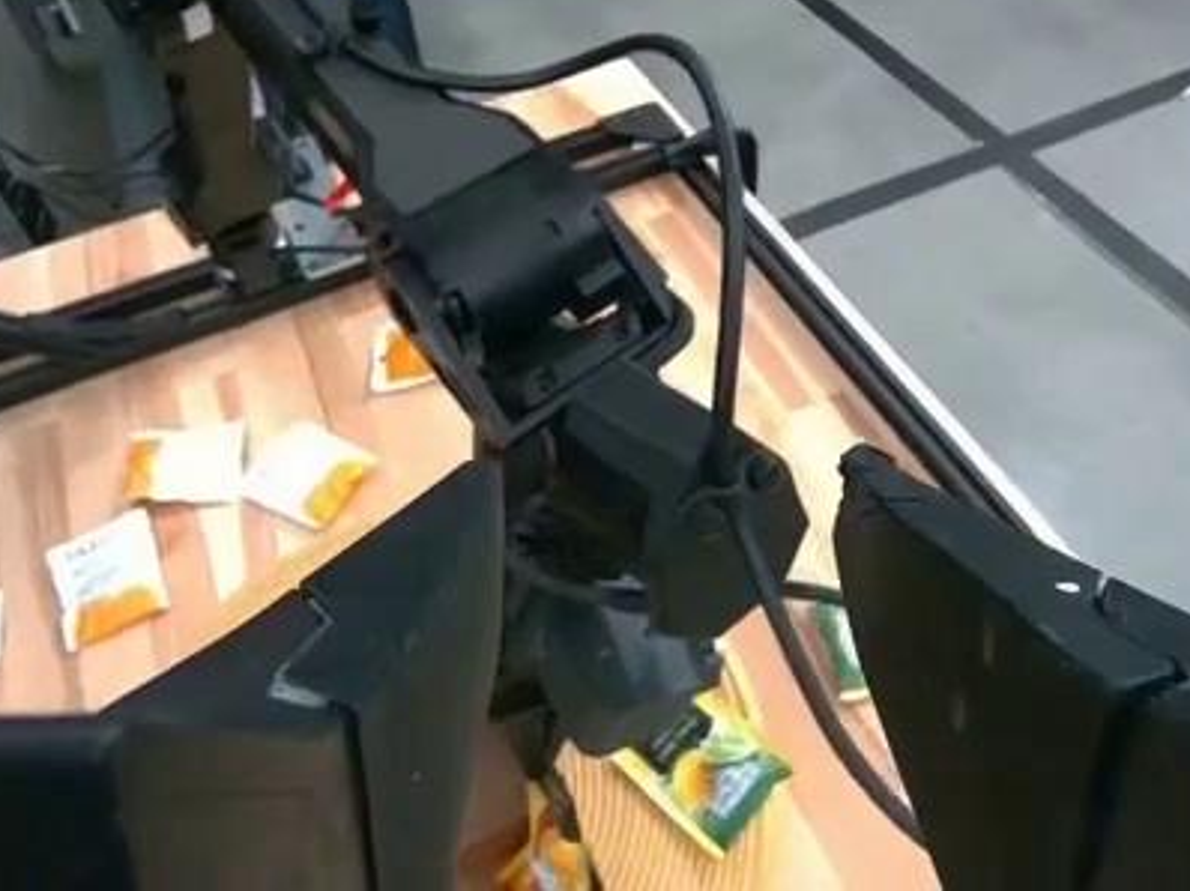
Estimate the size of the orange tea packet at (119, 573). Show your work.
True size ≈ 6.4 cm
Edges: (61, 598), (157, 557)
Apparent size = √((157 - 61)² + (598 - 557)²) = 104 px
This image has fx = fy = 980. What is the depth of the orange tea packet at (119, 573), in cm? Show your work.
Depth = focal length × true size / apparent size = 980 × 6.4 / 104 = 60.3 cm
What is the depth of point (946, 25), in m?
2.537
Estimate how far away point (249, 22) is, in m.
0.352
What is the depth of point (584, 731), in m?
0.349
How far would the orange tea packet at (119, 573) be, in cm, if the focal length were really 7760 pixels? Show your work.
Depth = focal length × true size / apparent size = 7760 × 6.4 / 104 = 477.5 cm
